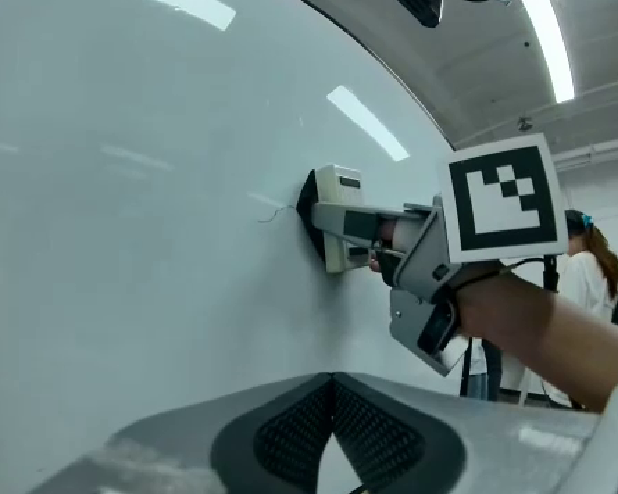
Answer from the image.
<question>What is the depth value of the surface at column 159, row 267 in centimetres?</question>
<answer>13.8</answer>
<question>camera distance: the surface at column 422, row 305 less than the surface at column 261, row 410?</question>
<answer>no</answer>
<question>Does the surface at column 204, row 243 appear closer to the camera than the surface at column 327, row 257 in this picture?</question>
<answer>yes</answer>
<question>How far does the camera sit from the surface at column 186, row 215 in centimetres?</question>
<answer>15.6</answer>
